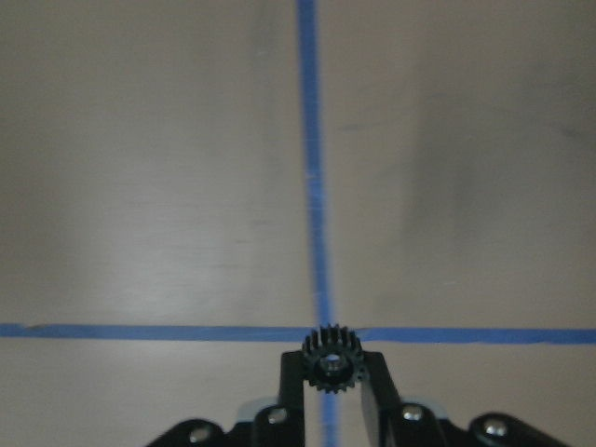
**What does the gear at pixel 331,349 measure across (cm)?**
I'd estimate 2.1 centimetres.

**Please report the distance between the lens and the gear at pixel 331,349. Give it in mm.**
154 millimetres, roughly.

